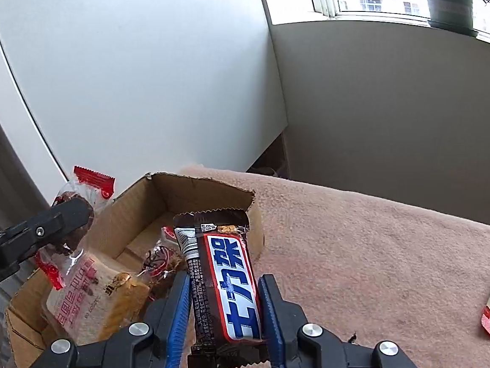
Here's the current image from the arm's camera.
The shallow cardboard box at pixel (x=127, y=230) and the small dark wrapper at pixel (x=212, y=239) are 218 mm apart.
To fit around the blue-and-white label at pixel (x=235, y=287), the fingers should spread 18 mm.
